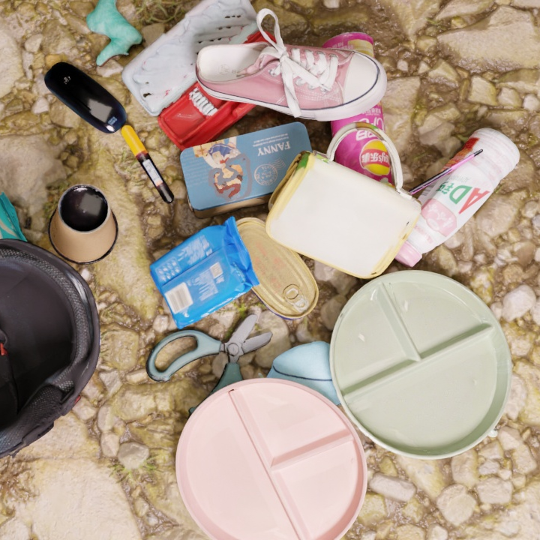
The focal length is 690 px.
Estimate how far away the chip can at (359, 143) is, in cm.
89.7
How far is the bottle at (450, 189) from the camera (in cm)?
87.6
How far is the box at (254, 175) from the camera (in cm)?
90.1
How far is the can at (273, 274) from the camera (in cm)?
88.5
